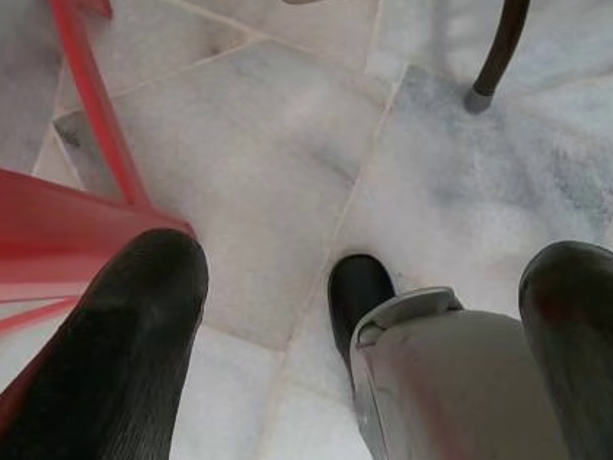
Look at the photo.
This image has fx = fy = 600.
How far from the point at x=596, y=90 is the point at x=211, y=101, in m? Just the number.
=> 0.417
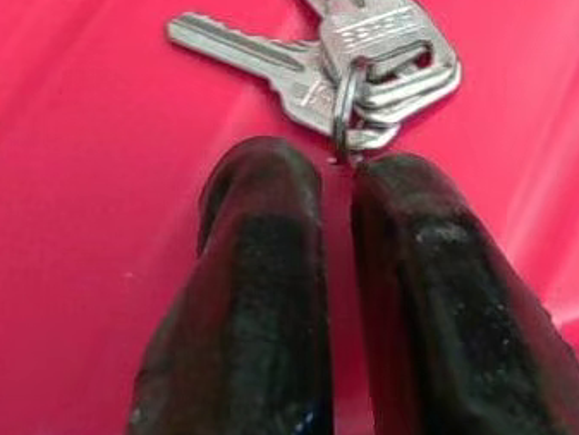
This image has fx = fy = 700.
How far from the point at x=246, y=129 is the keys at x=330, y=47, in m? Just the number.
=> 0.019
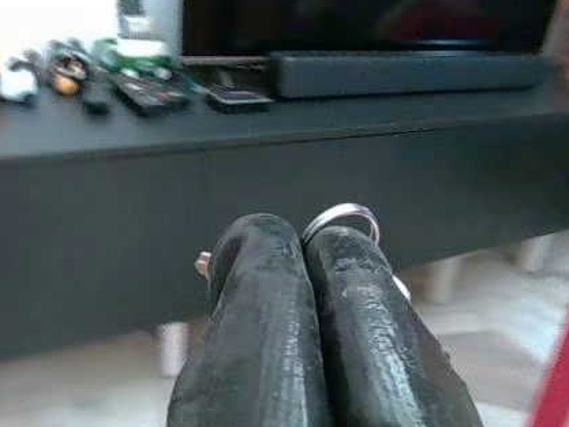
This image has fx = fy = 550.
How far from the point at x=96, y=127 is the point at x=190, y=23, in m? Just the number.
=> 0.293
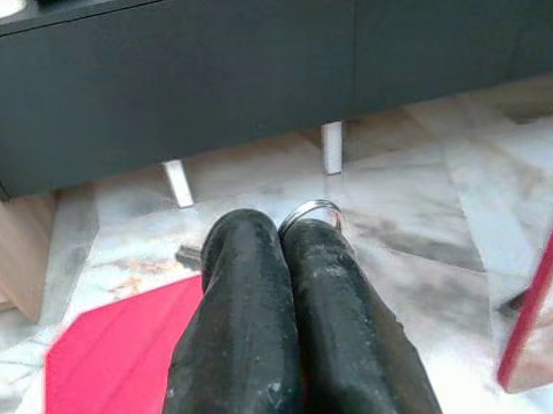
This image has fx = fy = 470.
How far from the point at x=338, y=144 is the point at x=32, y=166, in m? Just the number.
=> 0.687
